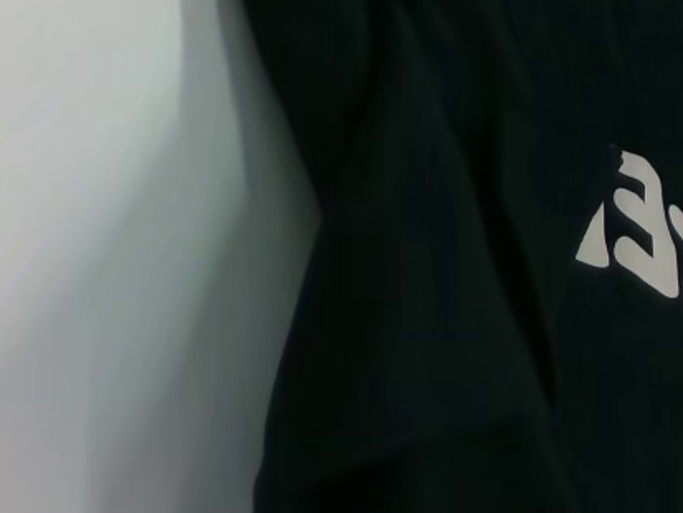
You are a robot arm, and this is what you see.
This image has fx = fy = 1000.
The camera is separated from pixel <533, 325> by 272 mm.
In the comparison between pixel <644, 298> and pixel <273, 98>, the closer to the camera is pixel <273, 98>.
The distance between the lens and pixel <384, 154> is 237 mm.
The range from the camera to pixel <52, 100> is 210 mm.
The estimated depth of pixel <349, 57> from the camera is 253 mm.
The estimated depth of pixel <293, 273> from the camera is 238 mm.
